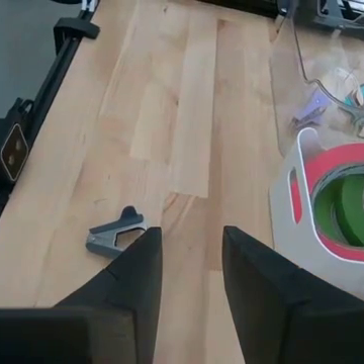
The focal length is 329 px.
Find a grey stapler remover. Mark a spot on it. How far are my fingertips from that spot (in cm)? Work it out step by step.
Where the fingertips would meet: pixel (195, 240), depth: about 10.9 cm
Grey stapler remover: pixel (114, 231), depth: about 29.7 cm
Forward = object depth - fingertip depth = 29.7 - 10.9 = 18.8 cm
Right of the fingertips: about -5.5 cm
Down from the fingertips: about 2.4 cm
Straight-line distance = sqrt(forward^2 + right^2 + down^2) = sqrt(18.8^2 + (-5.5)^2 + 2.4^2) = 19.7 cm
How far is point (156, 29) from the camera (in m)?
0.514
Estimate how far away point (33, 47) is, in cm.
173.1
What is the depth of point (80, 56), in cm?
44.8
